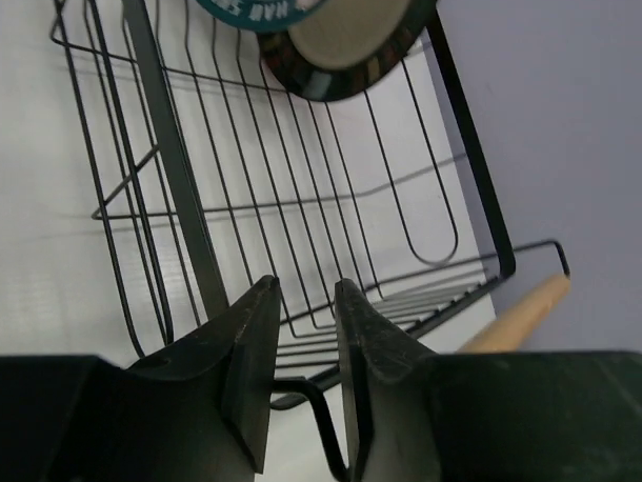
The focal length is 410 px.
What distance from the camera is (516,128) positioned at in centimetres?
71.9

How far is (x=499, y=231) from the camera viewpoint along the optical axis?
0.42 meters

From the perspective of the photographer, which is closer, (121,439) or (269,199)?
(121,439)

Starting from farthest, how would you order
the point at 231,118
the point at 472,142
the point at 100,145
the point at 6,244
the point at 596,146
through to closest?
the point at 596,146 → the point at 472,142 → the point at 231,118 → the point at 100,145 → the point at 6,244

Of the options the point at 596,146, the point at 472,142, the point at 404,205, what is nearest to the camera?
the point at 472,142

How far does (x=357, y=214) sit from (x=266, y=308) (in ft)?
1.22

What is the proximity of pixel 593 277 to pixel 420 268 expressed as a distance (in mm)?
311

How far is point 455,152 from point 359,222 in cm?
39.4

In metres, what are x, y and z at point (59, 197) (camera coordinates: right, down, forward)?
(-0.166, -0.028, 0.261)

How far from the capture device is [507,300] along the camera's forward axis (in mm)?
731

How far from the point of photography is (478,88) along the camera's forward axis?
2.509 feet

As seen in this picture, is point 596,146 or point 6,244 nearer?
point 6,244

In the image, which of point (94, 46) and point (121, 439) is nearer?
point (121, 439)

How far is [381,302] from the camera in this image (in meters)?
0.47

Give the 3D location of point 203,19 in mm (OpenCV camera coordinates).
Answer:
(-113, -213, 394)

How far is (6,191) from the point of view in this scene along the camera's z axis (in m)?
0.24

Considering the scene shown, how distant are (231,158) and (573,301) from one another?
59.8cm

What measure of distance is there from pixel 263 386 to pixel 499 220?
0.37 meters

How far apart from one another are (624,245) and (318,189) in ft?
1.64

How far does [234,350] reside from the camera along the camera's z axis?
8.6 centimetres

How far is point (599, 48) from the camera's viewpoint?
637 mm

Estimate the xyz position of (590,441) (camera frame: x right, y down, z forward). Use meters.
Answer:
(0.020, 0.015, 0.029)

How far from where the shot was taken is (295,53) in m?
0.35
